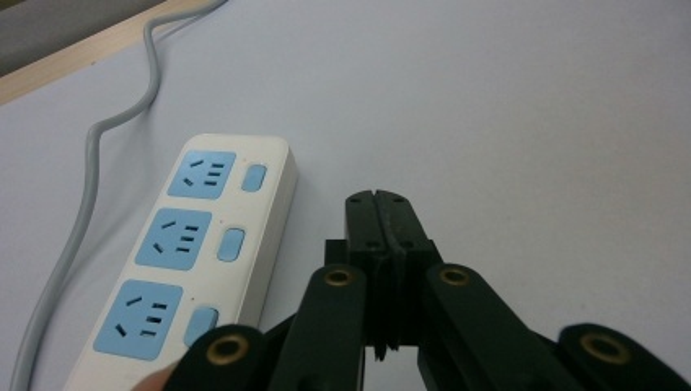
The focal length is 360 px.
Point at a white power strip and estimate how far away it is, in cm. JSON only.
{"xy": [193, 281], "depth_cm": 17.6}
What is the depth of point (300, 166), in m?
0.243
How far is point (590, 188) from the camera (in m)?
0.212
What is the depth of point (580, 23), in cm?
29.5
